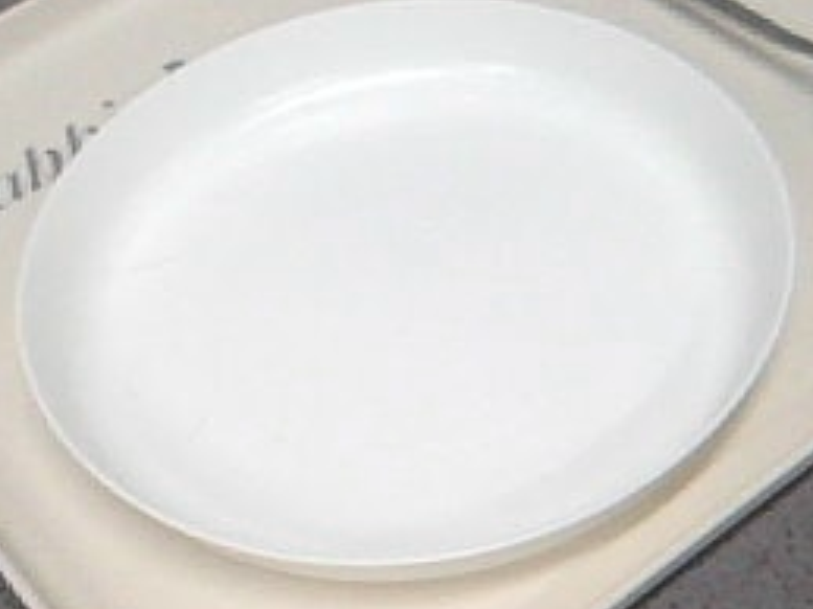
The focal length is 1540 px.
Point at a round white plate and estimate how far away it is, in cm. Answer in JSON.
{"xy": [412, 277], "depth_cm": 37.9}
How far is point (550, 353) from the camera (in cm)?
35.9
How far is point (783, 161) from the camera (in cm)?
39.0
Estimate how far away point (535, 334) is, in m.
0.363
